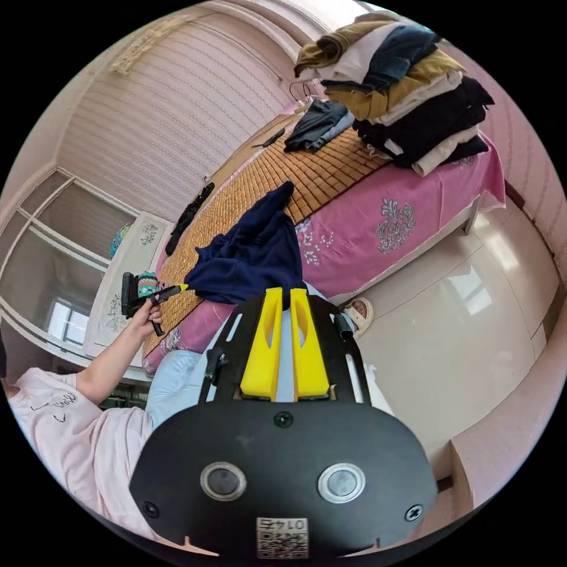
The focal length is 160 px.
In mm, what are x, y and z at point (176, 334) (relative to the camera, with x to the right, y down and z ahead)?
(-462, 192, 599)

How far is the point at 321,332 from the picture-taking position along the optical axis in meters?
0.081

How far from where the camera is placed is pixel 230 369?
0.064m

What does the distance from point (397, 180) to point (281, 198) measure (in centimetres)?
28.3

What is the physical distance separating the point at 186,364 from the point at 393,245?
73.1 centimetres

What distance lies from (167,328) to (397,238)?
0.962 metres

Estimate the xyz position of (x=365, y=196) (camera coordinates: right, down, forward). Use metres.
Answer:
(0.161, -0.184, 0.278)

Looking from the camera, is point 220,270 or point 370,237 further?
point 220,270

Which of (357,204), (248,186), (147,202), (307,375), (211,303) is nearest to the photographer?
(307,375)

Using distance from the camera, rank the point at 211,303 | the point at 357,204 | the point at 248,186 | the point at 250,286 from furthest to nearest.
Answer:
the point at 248,186, the point at 211,303, the point at 250,286, the point at 357,204

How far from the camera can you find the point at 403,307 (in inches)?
22.77

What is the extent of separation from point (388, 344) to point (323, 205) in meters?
0.573

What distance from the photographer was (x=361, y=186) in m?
0.285

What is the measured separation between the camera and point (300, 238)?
0.348 metres

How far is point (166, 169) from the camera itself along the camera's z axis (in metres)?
1.319

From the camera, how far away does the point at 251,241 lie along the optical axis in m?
0.421

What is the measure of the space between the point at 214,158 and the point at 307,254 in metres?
1.972

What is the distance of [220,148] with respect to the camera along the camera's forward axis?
135.9 cm

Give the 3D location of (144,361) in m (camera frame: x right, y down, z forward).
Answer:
(-1.060, 0.545, 0.903)

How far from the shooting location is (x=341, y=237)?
0.314 metres

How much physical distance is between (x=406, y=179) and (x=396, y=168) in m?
0.036

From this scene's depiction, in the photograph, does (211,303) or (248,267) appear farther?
(211,303)

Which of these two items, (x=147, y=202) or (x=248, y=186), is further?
(x=147, y=202)
